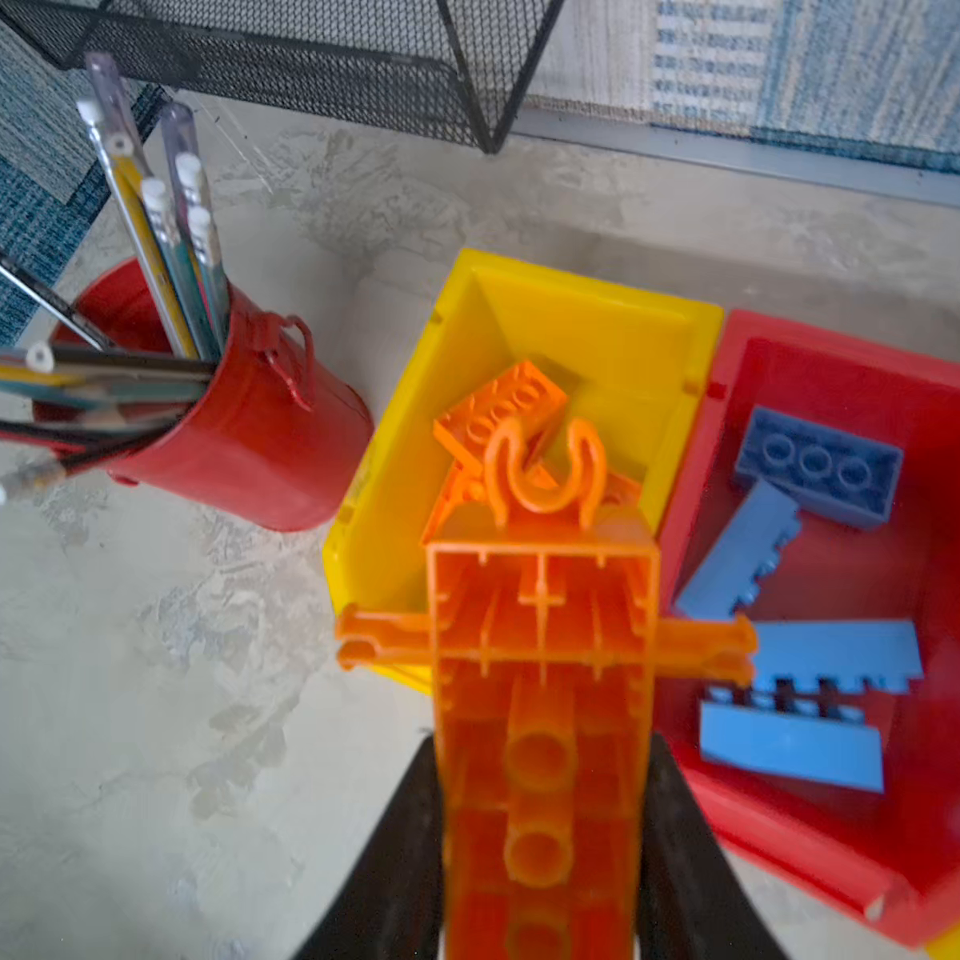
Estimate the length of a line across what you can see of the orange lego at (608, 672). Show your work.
Physical span ≈ 5.0 cm
Opposite edges: (435, 736), (747, 621)
Span in the image = √((747 - 435)² + (736 - 621)²) = 333 px
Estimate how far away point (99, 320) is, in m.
0.24
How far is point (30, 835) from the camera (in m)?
0.29
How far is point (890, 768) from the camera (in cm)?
20.9
